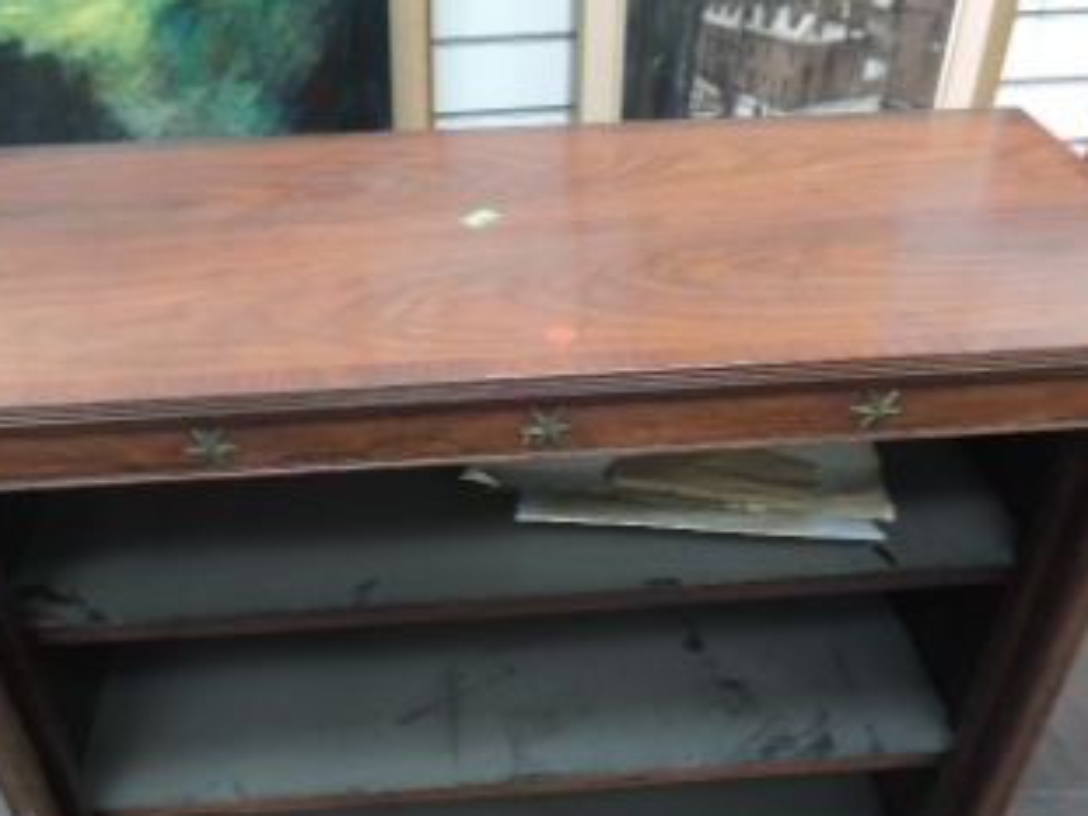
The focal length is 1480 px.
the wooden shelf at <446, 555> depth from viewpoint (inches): 47.8
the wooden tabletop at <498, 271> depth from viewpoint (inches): 44.3
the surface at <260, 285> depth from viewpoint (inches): 43.8
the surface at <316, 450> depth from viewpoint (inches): 40.7
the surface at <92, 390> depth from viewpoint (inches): 39.3
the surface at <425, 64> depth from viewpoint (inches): 62.6
